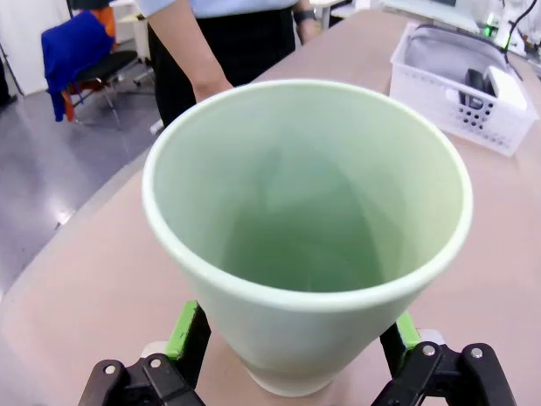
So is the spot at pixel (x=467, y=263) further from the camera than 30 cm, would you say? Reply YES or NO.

NO

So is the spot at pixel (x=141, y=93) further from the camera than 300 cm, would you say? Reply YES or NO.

NO

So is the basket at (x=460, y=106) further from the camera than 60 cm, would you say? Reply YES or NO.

NO

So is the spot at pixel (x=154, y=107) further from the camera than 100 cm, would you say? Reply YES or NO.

YES

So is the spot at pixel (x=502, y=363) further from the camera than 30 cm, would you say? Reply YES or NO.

NO

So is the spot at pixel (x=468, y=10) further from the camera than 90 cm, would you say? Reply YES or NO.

YES

